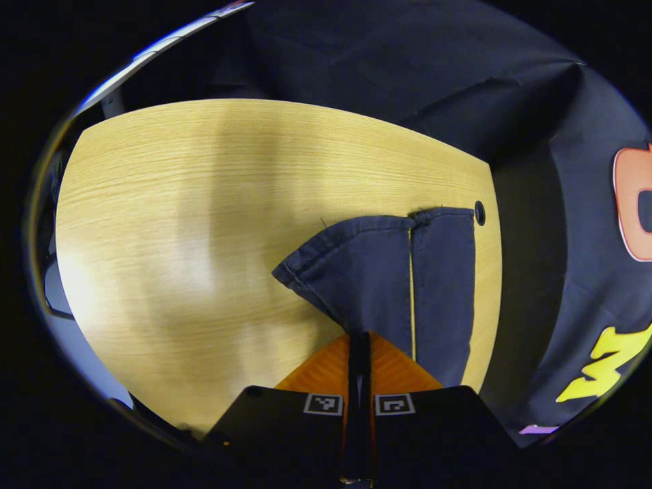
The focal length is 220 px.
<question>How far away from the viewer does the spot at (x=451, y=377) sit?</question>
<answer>roughly 31.3 cm</answer>
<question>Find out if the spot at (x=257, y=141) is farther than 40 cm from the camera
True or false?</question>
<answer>false</answer>
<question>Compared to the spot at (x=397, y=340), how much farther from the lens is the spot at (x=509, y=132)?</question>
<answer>roughly 11.0 cm</answer>
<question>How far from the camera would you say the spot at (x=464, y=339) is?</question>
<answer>roughly 32.9 cm</answer>
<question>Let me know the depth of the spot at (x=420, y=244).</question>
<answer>roughly 26.4 cm</answer>
